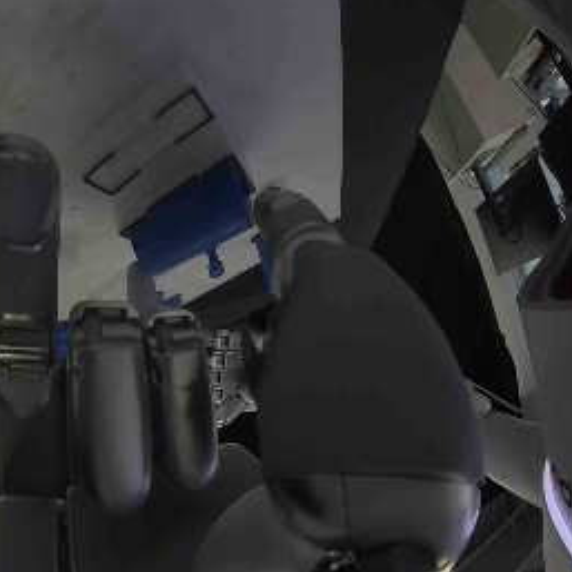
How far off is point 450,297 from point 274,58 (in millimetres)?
1335

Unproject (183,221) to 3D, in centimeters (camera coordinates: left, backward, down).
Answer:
(4.4, -12.3, -2.3)

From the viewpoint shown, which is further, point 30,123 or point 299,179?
point 299,179

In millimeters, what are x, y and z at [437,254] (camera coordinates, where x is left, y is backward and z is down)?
(-669, -1251, -104)

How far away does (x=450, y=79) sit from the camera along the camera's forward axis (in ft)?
3.55

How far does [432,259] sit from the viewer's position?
125.5 cm

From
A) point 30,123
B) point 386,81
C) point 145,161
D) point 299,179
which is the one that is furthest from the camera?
point 299,179

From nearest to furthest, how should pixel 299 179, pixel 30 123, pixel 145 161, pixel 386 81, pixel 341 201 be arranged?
pixel 30 123
pixel 145 161
pixel 386 81
pixel 299 179
pixel 341 201

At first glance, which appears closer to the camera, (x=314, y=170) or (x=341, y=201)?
(x=314, y=170)

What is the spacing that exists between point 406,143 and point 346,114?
0.12 meters

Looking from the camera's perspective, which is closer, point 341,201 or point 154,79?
point 154,79

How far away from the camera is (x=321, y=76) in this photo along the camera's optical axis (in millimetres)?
135

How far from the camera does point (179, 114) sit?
0.322 feet

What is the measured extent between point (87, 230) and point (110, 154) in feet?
0.23

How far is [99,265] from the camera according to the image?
18.1 centimetres

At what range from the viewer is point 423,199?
1269 millimetres

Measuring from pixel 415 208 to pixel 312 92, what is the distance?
4.196 feet

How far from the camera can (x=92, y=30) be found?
0.06 meters

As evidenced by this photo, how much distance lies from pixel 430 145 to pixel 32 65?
5.207 feet

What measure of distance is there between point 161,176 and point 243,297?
0.39 metres

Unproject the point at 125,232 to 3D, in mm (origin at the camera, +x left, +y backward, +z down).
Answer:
(78, -132, -21)

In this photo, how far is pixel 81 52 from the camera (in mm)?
66

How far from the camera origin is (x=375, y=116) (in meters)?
0.20
